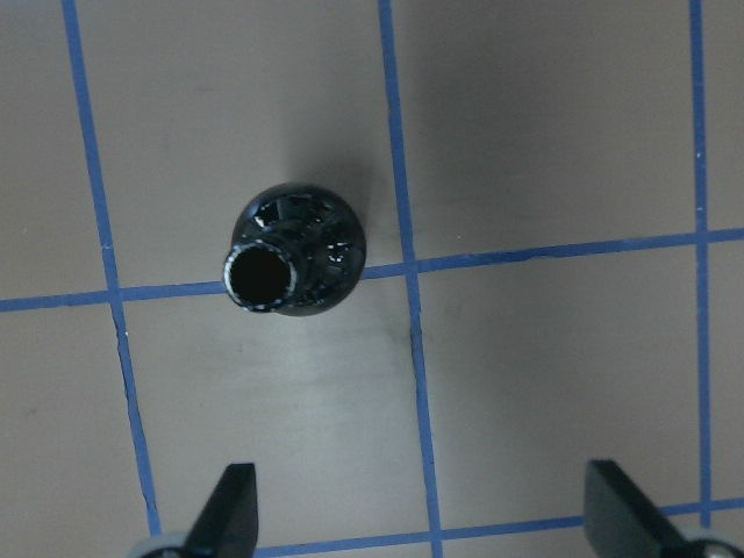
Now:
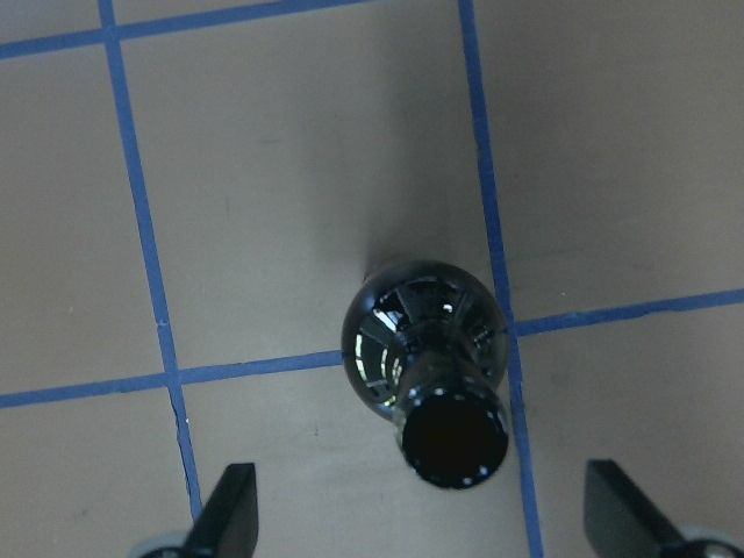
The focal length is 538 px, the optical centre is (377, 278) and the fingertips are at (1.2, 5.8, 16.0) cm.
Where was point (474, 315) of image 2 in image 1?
[338, 229]
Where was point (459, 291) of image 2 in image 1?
[331, 210]
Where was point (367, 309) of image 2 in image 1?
[250, 216]
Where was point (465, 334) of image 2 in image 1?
[327, 238]
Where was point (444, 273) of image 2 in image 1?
[322, 195]
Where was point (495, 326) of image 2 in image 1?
[357, 241]
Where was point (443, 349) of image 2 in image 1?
[292, 240]
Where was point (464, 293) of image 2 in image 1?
[333, 212]
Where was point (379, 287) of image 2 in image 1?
[264, 198]
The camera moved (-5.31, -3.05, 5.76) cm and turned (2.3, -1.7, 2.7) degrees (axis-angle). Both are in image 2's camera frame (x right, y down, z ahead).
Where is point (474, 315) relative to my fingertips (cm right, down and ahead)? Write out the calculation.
Match in image 1: (338, 229)
Lens distortion: small
Corrected for the turn = (338, 229) rotated by (-2.3, 1.7, -2.7) degrees = (352, 252)
Disparity in x = 352 - 474 = -122 px
Pixels from centre = 352 - 377 = -25 px
Depth = (focal length * move right - pixels from centre * move ahead) / disparity = (538 * (-5.31) - (-25) * 5.76) / (-122) = (-2856.78 - (-144)) / (-122) = -2712.78 / (-122) = 22.2 cm
Right of the camera = (x - centre x) * depth / focal length = (474 - 377) * 22.2 / 538 = 4.0 cm
Down from the camera = (y - centre y) * depth / focal length = (315 - 278) * 22.2 / 538 = 1.5 cm
From the fingertips = (right, down, depth) - fingertips = (4.0, 1.5, 22.2) - (1.2, 5.8, 16.0) = (2.8, -4.3, 6.2) cm
Between the fingers? no
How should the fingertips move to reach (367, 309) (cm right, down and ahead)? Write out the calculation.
Match in image 1: (250, 216)
Lens distortion: small
Corrected for the turn = (250, 216) rotated by (-2.3, 1.7, -2.7) degrees = (265, 244)
Disparity in x = 265 - 367 = -102 px
Pixels from centre = 265 - 377 = -112 px
Depth = (focal length * move right - pixels from centre * move ahead) / disparity = (538 * (-5.31) - (-112) * 5.76) / (-102) = (-2856.78 - (-645.12)) / (-102) = -2211.66 / (-102) = 21.7 cm
Right of the camera = (x - centre x) * depth / focal length = (367 - 377) * 21.7 / 538 = -0.4 cm
Down from the camera = (y - centre y) * depth / focal length = (309 - 278) * 21.7 / 538 = 1.3 cm
From the fingertips = (right, down, depth) - fingertips = (-0.4, 1.3, 21.7) - (1.2, 5.8, 16.0) = (-1.6, -4.5, 5.7) cm
Between the fingers? no
